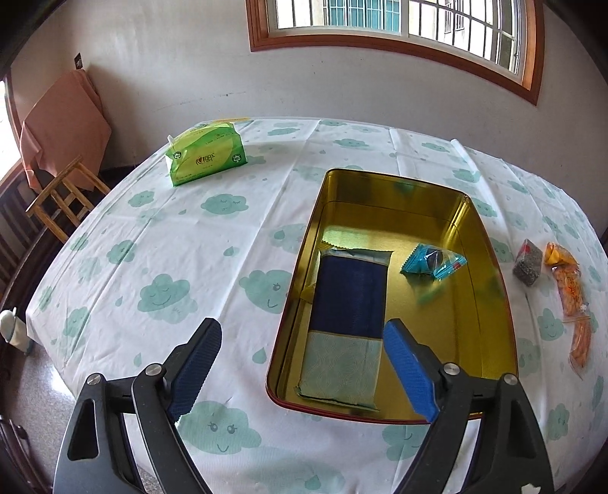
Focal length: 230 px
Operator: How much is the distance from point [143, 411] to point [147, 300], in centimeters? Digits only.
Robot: 20.1
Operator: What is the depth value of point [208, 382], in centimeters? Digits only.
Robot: 15.8
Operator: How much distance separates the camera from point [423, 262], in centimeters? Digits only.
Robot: 20.2
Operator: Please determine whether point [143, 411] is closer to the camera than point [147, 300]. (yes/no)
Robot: Yes.
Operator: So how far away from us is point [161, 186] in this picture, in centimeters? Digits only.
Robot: 35.3
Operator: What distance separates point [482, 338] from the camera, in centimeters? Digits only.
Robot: 16.0
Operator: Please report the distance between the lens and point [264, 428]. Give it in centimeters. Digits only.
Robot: 13.6
